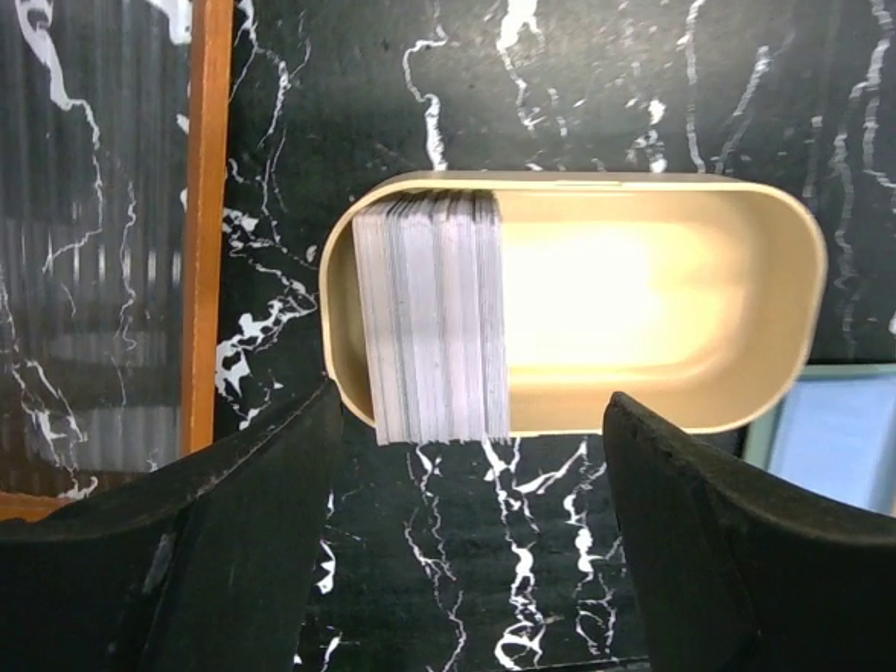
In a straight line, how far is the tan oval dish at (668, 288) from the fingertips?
15.0 cm
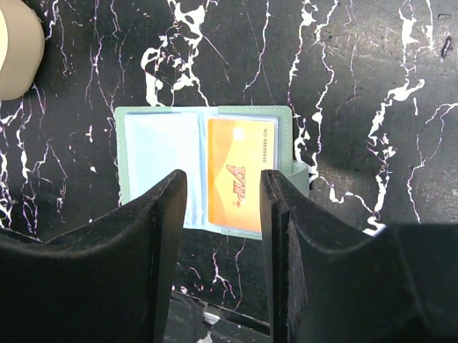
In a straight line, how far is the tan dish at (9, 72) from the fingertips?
27.7 cm
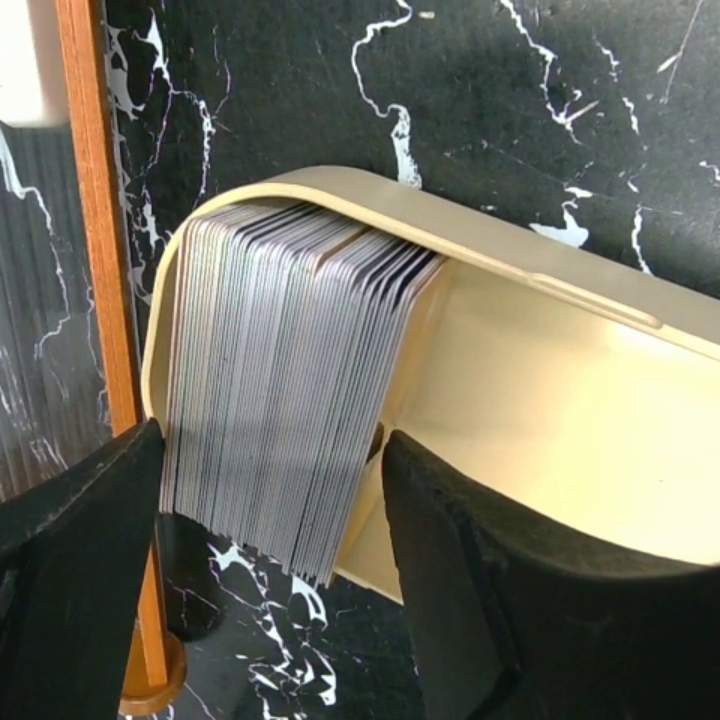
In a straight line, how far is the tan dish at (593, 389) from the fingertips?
8.7 cm
